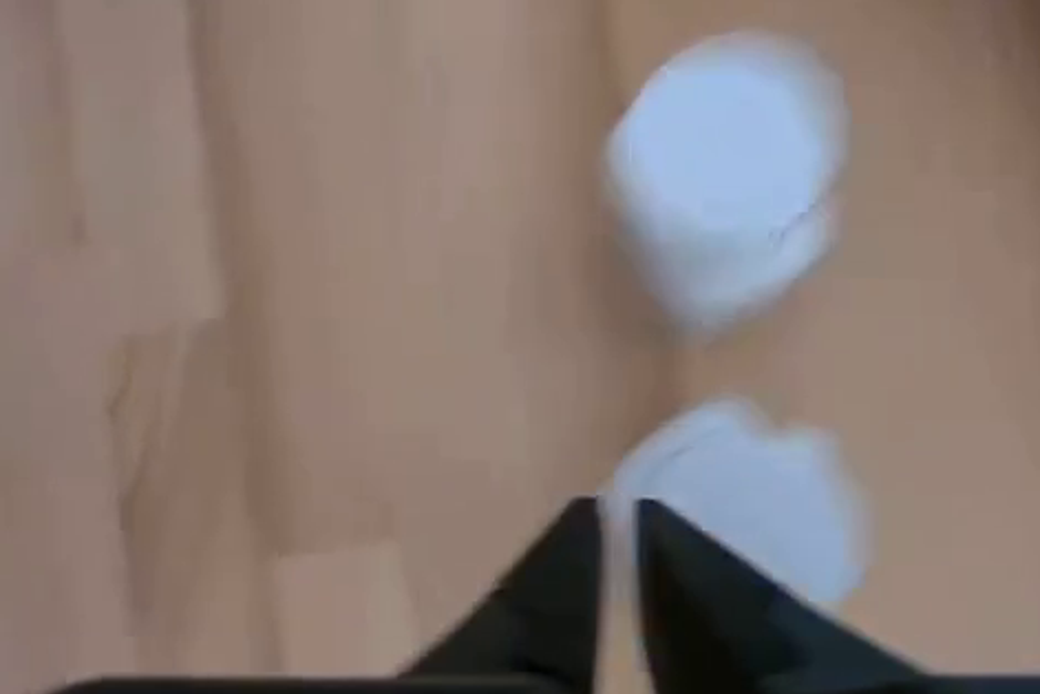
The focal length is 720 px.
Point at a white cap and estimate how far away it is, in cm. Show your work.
Position in the image: (725, 155)
Edges: (682, 51), (791, 281)
Size in the image = sqrt((791 - 682)^2 + (281 - 51)^2) = 255 px
Real size ≈ 5.1 cm
Depth = focal length * real size / size in the image = 720 * 5.1 / 255 = 14.4 cm
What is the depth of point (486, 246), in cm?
22.4
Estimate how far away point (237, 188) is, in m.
0.235
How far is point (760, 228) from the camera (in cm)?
13.2
